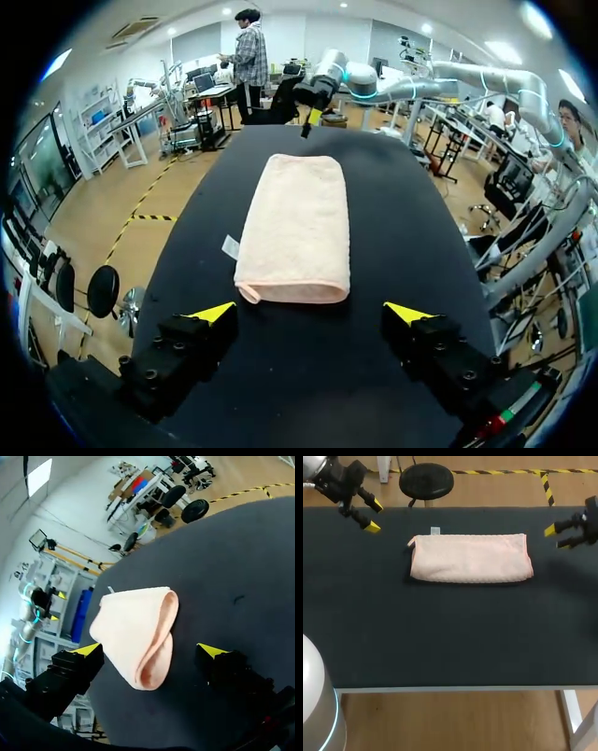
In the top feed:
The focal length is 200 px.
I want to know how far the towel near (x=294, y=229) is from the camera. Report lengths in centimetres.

Somewhere near 32.0 cm.

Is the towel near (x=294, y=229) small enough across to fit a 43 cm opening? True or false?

True.

